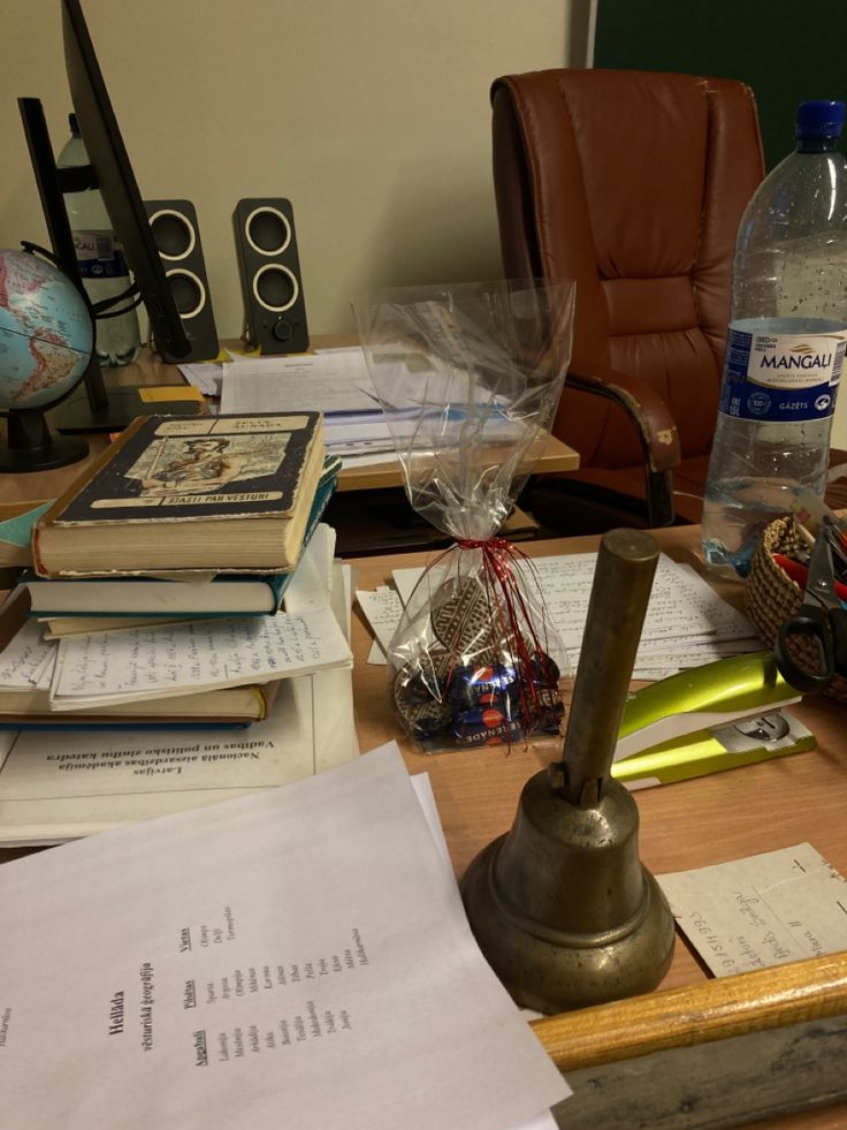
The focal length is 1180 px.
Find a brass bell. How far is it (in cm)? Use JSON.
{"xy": [581, 831], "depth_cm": 49.3}
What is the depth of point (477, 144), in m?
1.70
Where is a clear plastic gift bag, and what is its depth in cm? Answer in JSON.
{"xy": [467, 491], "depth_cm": 66.6}
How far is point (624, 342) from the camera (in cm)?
150.0
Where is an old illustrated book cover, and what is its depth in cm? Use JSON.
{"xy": [188, 498], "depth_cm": 62.5}
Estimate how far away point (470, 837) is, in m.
0.58
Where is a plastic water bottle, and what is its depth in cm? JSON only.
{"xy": [100, 259], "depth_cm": 132.7}
